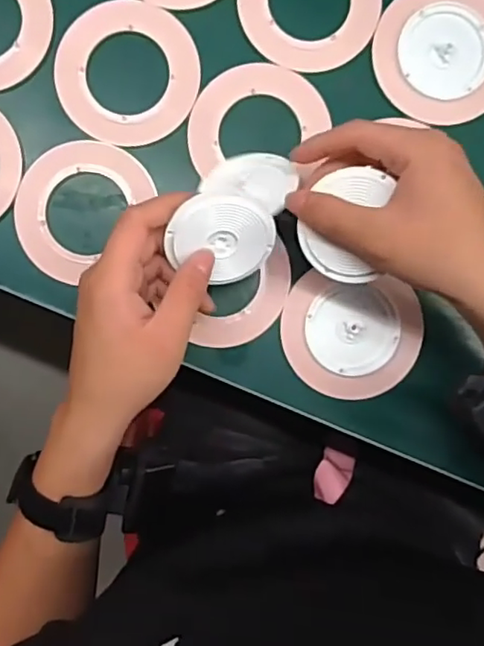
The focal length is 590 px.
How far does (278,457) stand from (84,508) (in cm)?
25.7

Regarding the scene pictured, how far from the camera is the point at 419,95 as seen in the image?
43.1 centimetres

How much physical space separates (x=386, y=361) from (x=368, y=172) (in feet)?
0.47

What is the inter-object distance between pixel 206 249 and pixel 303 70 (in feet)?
0.54

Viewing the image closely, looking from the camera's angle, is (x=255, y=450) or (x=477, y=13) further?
(x=255, y=450)

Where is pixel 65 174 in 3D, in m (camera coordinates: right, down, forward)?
(-0.127, -0.107, 0.421)

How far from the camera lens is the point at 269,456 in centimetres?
58.8

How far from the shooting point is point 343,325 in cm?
43.0

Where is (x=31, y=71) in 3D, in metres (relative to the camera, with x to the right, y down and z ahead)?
(-0.151, -0.181, 0.417)

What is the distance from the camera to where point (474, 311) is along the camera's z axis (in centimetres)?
31.8

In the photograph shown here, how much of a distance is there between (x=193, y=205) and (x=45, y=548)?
0.809 feet

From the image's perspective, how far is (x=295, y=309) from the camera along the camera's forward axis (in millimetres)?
429

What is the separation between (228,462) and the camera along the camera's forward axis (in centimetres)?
57.7

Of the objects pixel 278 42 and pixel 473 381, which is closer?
pixel 473 381

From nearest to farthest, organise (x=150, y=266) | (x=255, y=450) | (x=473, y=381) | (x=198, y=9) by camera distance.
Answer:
(x=473, y=381), (x=150, y=266), (x=198, y=9), (x=255, y=450)

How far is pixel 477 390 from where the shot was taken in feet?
1.06

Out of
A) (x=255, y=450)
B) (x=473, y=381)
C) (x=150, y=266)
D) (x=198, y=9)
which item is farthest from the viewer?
(x=255, y=450)

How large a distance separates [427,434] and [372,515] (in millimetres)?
113

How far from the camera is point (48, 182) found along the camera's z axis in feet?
1.38

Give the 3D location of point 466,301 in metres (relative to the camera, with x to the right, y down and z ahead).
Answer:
(0.118, -0.011, 0.316)

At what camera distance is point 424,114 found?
0.43 m

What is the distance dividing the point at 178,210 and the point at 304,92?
5.81 inches

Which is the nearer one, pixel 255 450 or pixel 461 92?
pixel 461 92
